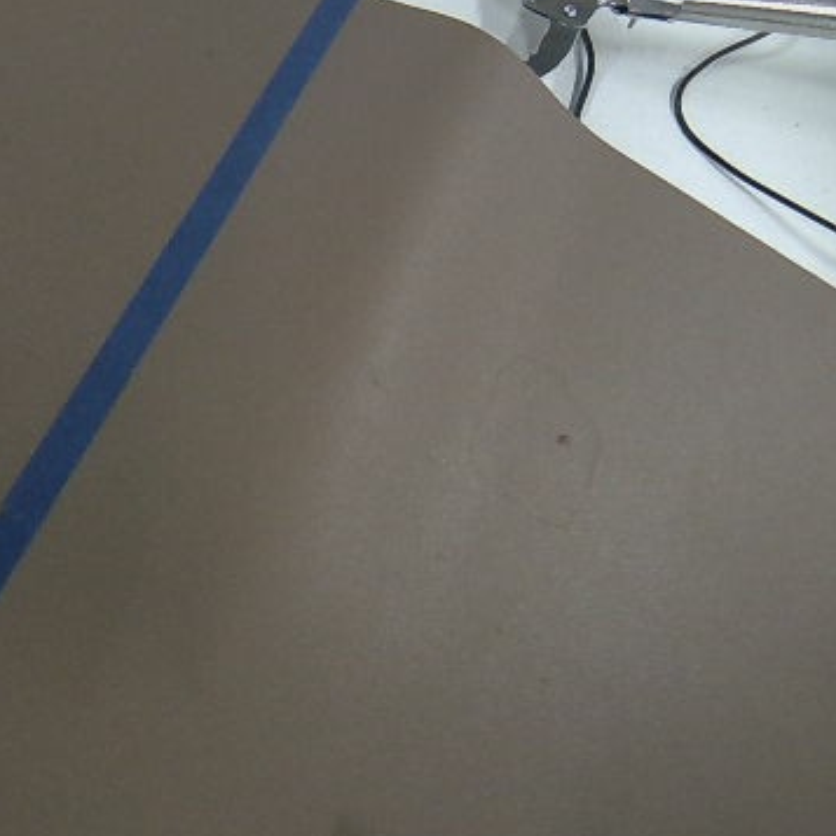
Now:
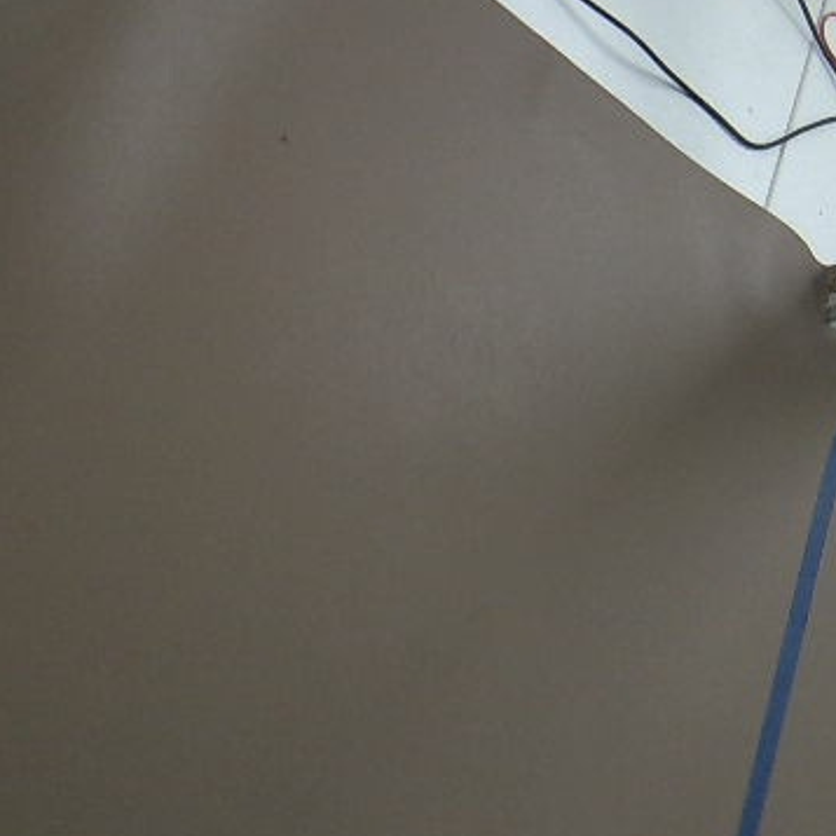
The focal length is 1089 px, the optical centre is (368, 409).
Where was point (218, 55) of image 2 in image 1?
[477, 347]
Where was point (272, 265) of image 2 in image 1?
[570, 596]
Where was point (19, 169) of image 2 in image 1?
[276, 520]
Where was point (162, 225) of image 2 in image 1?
[441, 565]
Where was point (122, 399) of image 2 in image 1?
[422, 803]
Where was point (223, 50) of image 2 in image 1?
[482, 340]
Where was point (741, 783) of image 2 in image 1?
out of view
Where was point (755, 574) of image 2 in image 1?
out of view
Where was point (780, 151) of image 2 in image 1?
out of view
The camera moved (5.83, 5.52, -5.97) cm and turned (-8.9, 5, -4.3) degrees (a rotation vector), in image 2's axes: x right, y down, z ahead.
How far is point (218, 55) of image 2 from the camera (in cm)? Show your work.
Match in image 1: (477, 347)
Lens distortion: small
Corrected for the turn = (477, 347) rotated by (8.9, -5, 4.3) degrees = (394, 180)
Parallax in x = 394 - 218 = 176 px
Pixels from centre = 394 - 368 = 26 px
Depth = (focal length × move right - pixels from centre × move ahead) / parallax = (1089 × 5.83 - 26 × (-5.97)) / 176 = (6348.87 - (-155.22)) / 176 = 6504.09 / 176 = 37.0 cm
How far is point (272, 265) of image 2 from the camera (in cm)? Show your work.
Match in image 1: (570, 596)
Lens distortion: small
Corrected for the turn = (570, 596) rotated by (8.9, -5, 4.3) degrees = (463, 435)
Parallax in x = 463 - 272 = 191 px
Pixels from centre = 463 - 368 = 95 px
Depth = (focal length × move right - pixels from centre × move ahead) / parallax = (1089 × 5.83 - 95 × (-5.97)) / 191 = (6348.87 - (-567.15)) / 191 = 6916.02 / 191 = 36.2 cm
